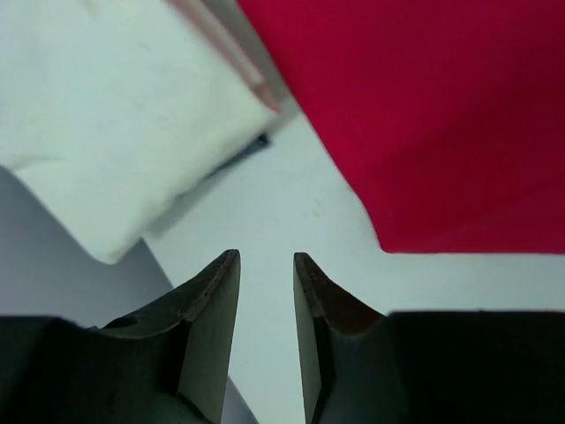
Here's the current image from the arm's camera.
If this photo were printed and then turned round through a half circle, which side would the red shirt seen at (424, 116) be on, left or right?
Left.
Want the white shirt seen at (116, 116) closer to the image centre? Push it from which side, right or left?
Left.
